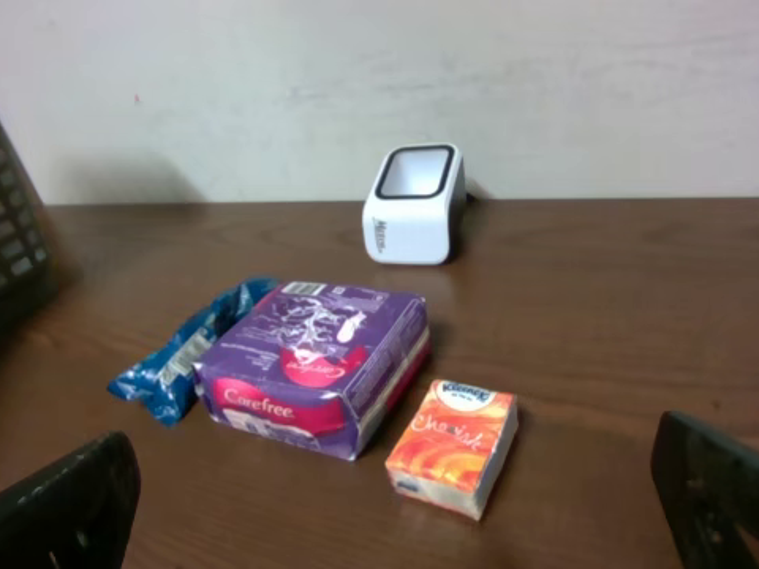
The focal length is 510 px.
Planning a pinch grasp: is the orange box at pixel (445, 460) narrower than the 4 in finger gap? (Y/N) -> Y.
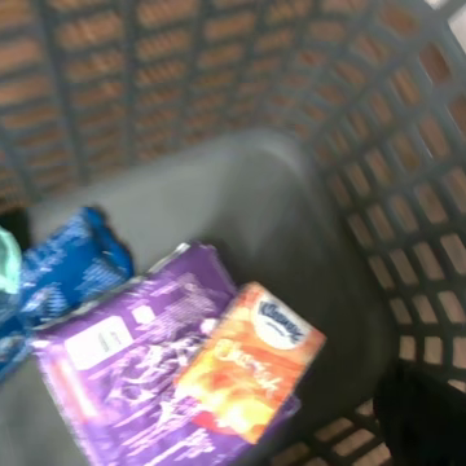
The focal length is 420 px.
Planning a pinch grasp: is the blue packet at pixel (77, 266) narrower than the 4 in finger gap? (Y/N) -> Y.
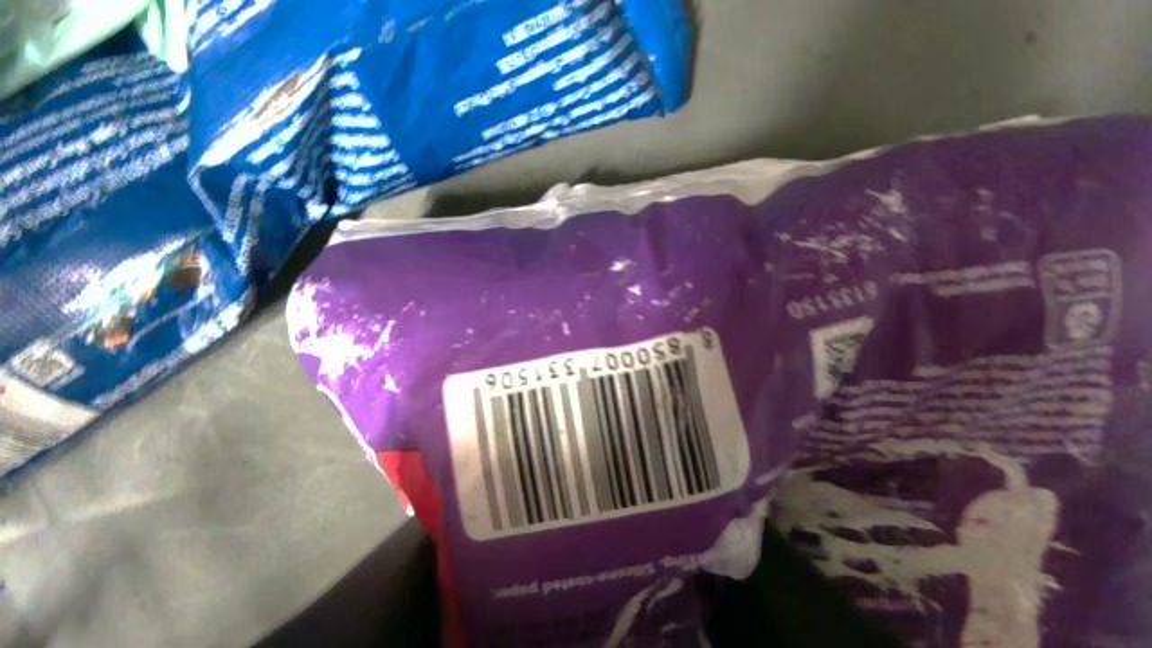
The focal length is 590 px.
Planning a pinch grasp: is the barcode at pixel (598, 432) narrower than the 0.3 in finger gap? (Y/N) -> N.
